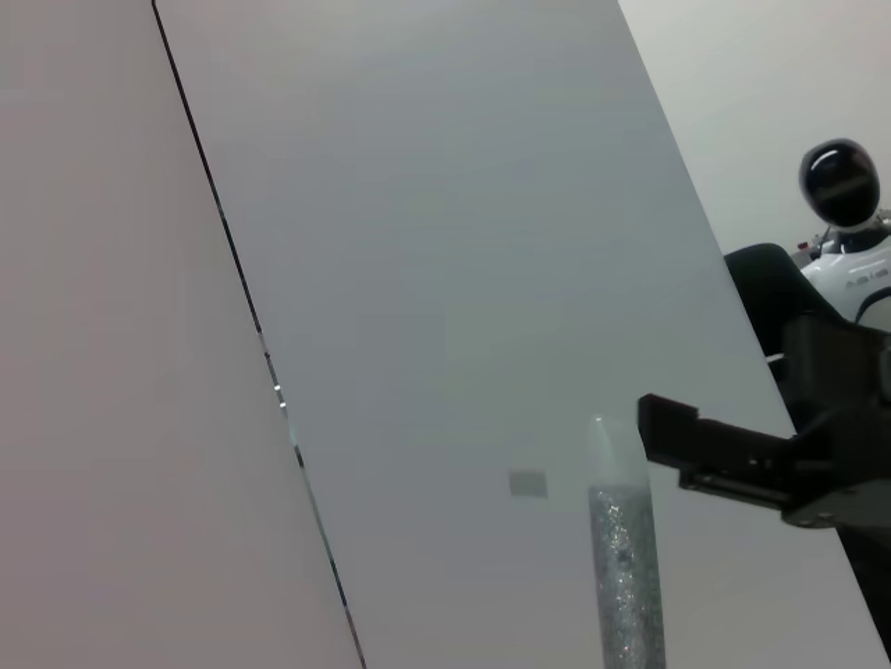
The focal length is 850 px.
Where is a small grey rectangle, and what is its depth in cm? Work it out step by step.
Pixel: (526, 484)
Edges: (510, 485), (546, 485)
Size in the image = 546 - 510 = 36 px
Real size ≈ 2.9 cm
Depth = focal length * real size / size in the image = 850 * 2.9 / 36 = 68.5 cm
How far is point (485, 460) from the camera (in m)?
0.697
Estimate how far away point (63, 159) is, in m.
0.653
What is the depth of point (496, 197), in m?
0.698
